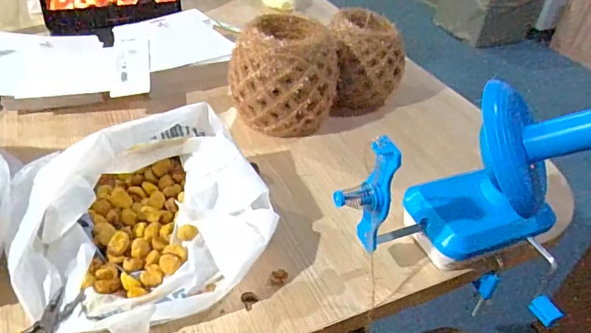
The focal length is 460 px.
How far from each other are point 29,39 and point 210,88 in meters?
0.312

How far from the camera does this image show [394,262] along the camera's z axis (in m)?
0.499

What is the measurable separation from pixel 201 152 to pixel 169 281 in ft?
0.510

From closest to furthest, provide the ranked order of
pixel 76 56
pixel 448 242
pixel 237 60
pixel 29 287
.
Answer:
1. pixel 29 287
2. pixel 448 242
3. pixel 237 60
4. pixel 76 56

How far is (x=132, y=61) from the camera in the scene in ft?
2.365

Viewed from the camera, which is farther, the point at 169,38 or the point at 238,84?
the point at 169,38

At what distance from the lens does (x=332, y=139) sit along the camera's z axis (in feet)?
2.219

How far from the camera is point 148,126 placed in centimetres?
50.3

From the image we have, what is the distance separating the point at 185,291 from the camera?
42.7cm

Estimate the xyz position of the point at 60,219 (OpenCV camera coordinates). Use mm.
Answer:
(-222, 50, 435)

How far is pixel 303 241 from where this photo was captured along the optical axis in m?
0.516

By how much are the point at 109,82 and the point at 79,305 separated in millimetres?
369

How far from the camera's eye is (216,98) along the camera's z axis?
0.758m

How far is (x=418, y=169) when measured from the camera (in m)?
0.636

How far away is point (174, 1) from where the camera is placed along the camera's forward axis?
0.982 metres

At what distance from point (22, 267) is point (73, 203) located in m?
0.071

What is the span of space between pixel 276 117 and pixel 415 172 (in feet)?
0.674

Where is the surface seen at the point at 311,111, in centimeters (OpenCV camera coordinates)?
(2.2, -7.6, 64.1)

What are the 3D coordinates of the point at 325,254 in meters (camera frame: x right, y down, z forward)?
(0.032, 0.096, 0.503)

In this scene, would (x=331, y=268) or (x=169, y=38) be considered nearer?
(x=331, y=268)

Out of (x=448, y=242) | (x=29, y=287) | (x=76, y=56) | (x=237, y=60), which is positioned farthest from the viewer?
(x=76, y=56)

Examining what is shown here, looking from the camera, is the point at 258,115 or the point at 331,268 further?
the point at 258,115

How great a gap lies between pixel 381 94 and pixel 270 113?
0.644 ft
